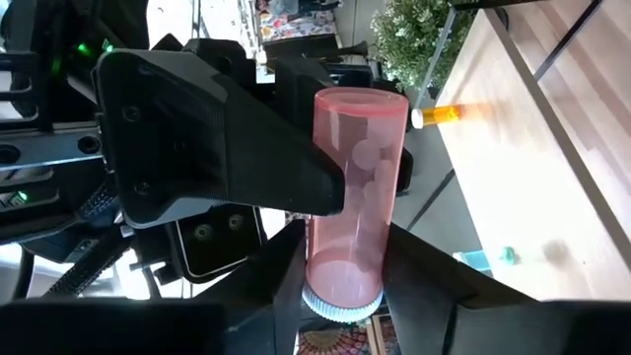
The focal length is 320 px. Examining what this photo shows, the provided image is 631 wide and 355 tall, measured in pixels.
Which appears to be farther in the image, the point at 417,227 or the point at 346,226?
the point at 417,227

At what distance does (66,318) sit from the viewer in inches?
1.34

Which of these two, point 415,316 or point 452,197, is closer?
point 415,316

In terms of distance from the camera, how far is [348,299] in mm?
93

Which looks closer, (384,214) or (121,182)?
(384,214)

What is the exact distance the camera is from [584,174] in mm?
262

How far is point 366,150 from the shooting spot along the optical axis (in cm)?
8.3

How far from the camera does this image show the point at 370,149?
0.272ft

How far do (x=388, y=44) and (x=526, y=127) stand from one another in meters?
0.293

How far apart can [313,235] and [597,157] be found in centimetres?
47.4

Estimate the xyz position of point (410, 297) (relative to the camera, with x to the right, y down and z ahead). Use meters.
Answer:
(0.023, 0.029, 0.079)

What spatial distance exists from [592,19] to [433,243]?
3.202 m

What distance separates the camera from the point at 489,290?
6.2 centimetres

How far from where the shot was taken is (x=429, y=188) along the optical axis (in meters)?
3.252

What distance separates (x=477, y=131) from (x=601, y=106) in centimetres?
15.1

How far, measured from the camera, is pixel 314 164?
0.277 feet

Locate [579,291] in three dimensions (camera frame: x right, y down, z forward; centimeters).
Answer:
(22.8, 9.7, 27.6)

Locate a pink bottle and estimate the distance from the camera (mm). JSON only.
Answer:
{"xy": [353, 197], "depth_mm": 88}
